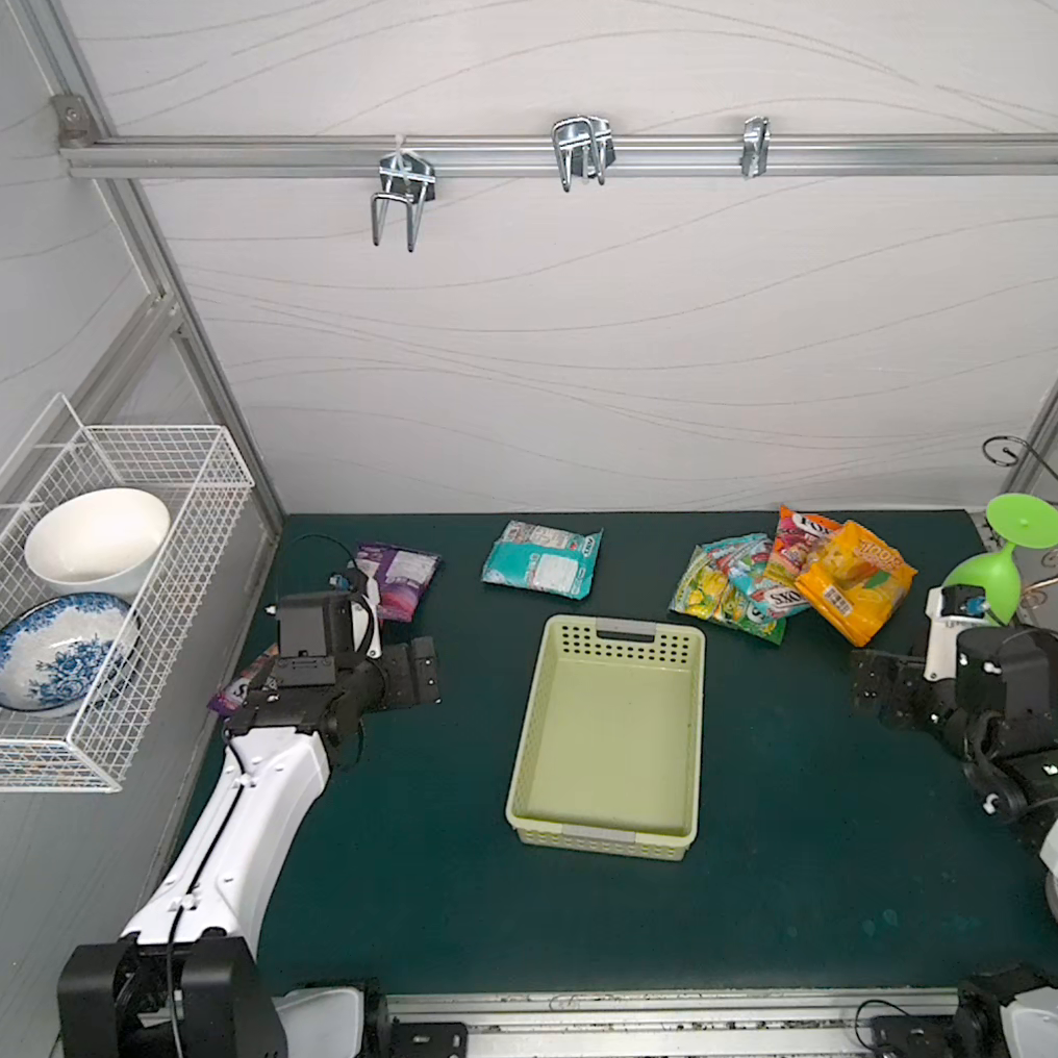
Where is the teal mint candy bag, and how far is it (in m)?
(561, 562), 1.162 m
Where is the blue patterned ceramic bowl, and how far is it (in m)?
(57, 655), 0.667 m
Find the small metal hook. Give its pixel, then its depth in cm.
(755, 148), 81.0 cm
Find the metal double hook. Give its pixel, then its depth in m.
(405, 176), 0.805 m
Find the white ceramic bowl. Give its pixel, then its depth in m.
(115, 529), 0.734 m
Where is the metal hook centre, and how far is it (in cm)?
(587, 136), 78.2 cm
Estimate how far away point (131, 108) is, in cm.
81.8
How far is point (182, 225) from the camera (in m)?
0.893
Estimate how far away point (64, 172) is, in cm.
79.3
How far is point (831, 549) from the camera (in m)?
1.125
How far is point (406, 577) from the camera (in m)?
1.124
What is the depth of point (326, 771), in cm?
59.2
